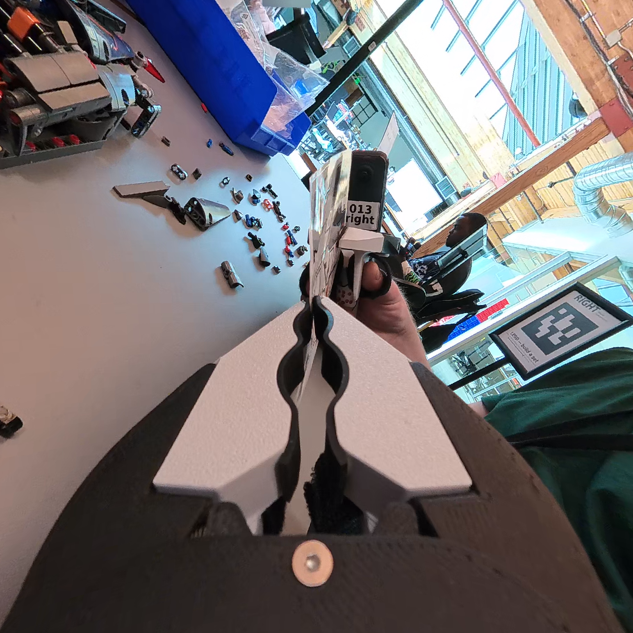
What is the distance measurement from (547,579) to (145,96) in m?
0.364

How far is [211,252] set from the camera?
0.953ft

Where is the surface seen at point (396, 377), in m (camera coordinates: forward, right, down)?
(0.089, 0.022, 0.017)

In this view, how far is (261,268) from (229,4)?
0.417m

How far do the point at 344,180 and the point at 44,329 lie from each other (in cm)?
17.3

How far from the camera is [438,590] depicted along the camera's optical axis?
0.044m

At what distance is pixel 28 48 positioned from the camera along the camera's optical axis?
186 mm

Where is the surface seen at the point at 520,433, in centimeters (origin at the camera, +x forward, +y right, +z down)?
(33.4, 20.8, 12.0)

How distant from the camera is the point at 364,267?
292 millimetres

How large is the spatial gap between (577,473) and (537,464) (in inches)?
1.11

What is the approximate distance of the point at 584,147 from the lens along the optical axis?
3.507 m

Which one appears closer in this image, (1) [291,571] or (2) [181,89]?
(1) [291,571]

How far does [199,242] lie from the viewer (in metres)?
0.286

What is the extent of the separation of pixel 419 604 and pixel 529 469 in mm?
38

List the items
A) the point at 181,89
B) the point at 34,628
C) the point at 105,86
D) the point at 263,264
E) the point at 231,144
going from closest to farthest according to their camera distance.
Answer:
the point at 34,628, the point at 105,86, the point at 263,264, the point at 181,89, the point at 231,144

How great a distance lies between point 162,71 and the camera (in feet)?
1.493

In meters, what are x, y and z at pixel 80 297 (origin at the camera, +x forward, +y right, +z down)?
(0.165, -0.118, -0.010)

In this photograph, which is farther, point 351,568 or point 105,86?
point 105,86

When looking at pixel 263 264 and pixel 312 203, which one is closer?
pixel 312 203

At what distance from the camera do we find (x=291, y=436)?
7.2 cm

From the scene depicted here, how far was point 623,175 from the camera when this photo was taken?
310.4 centimetres

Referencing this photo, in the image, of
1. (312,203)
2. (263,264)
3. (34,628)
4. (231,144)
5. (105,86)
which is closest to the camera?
(34,628)

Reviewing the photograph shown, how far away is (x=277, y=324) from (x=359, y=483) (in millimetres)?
59
